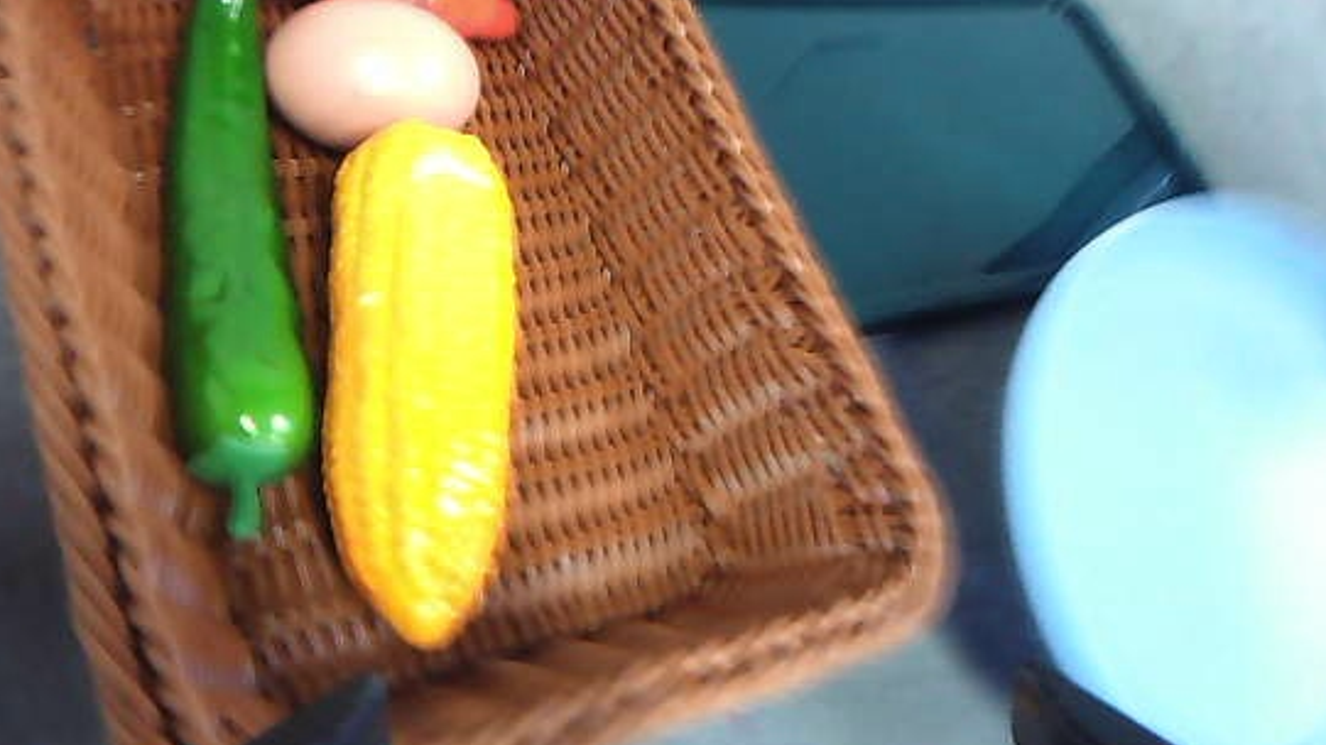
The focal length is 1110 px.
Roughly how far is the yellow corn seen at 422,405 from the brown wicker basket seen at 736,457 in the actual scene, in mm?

I'd say 101 mm.

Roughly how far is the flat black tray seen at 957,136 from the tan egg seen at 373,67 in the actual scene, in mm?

I'd say 267 mm.

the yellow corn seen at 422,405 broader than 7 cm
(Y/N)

N.

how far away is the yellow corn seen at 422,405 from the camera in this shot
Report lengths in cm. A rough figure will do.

26 cm from the camera.

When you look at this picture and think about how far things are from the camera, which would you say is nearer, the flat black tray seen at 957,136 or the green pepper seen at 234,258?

It looks like the green pepper is nearer.

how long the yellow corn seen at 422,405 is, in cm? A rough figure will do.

I'd guess 13 cm.

